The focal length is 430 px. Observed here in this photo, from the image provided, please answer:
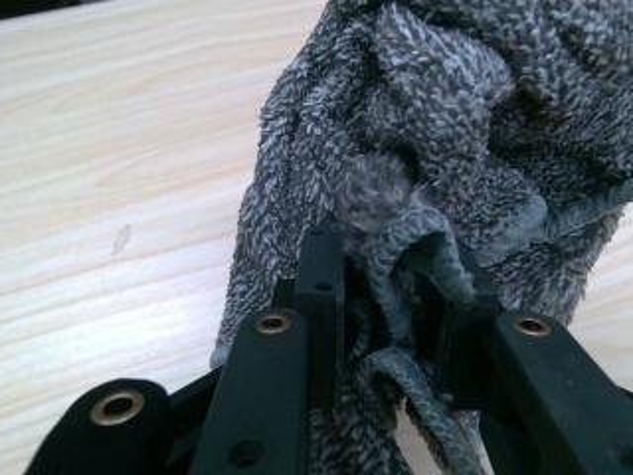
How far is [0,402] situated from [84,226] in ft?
0.265

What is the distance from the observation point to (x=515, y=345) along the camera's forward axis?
0.064 m

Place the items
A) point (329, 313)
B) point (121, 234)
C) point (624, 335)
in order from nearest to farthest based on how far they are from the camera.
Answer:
point (329, 313), point (624, 335), point (121, 234)

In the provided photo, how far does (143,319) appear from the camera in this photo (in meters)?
0.183

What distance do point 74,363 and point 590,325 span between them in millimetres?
209

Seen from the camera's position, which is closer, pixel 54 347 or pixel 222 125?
pixel 54 347

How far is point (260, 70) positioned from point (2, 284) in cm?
17.9

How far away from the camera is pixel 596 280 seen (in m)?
0.181

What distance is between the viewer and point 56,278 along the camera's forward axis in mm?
196

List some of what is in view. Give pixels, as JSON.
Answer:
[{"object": "towel", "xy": [515, 127]}]

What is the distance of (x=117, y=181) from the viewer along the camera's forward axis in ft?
0.742

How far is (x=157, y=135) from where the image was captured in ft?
0.799

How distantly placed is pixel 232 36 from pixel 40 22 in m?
0.140

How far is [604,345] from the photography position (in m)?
0.166

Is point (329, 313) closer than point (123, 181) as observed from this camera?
Yes

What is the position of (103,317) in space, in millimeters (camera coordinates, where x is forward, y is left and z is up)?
(184, 89, -34)

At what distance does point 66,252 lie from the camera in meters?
0.204

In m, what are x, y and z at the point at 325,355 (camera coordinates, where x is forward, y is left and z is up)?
(0.077, -0.002, -0.021)
